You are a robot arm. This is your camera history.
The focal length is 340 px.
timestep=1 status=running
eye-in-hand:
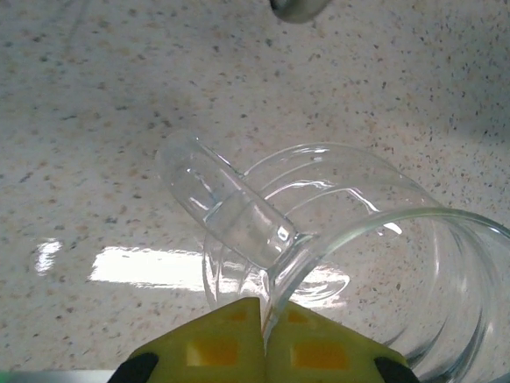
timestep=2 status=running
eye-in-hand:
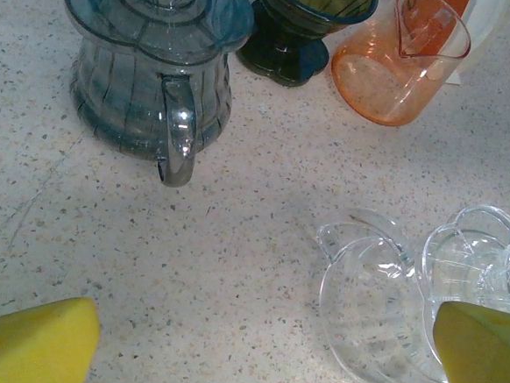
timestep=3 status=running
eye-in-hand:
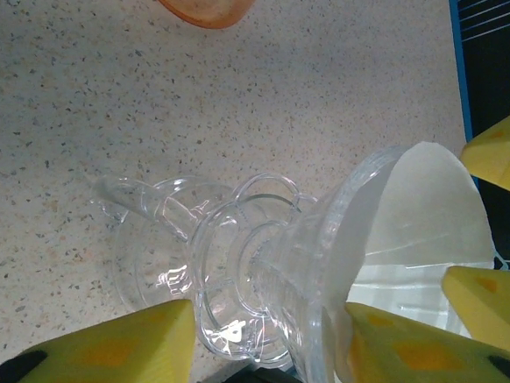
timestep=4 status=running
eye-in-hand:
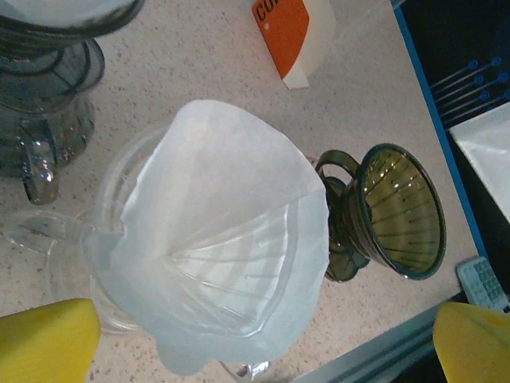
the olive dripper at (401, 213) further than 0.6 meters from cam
No.
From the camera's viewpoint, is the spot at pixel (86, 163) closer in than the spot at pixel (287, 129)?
Yes.
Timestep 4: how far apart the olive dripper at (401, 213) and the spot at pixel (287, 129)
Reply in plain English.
About 0.202 meters, straight-line.
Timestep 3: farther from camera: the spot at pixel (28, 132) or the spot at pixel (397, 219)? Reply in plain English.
Looks like the spot at pixel (28, 132).
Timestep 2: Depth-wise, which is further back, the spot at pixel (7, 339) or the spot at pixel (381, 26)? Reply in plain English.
The spot at pixel (381, 26) is more distant.
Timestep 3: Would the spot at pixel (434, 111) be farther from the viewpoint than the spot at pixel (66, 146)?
Yes.
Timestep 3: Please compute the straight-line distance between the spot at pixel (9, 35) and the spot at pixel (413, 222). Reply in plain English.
Around 0.235 meters.
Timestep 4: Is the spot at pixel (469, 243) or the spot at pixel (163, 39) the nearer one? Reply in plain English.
It's the spot at pixel (163, 39).
